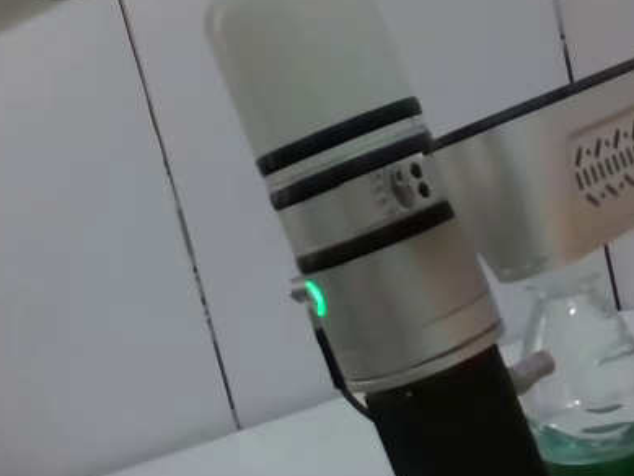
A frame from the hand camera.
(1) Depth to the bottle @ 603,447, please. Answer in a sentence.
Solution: The bottle @ 603,447 has a depth from the camera of 43.0 centimeters.
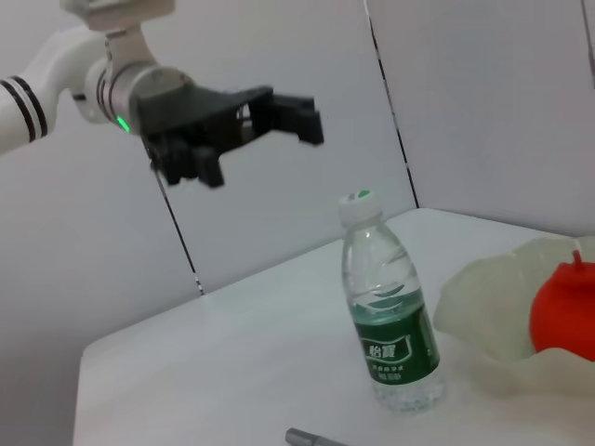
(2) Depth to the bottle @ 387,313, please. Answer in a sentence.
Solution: The bottle @ 387,313 has a depth from the camera of 42.6 centimeters.
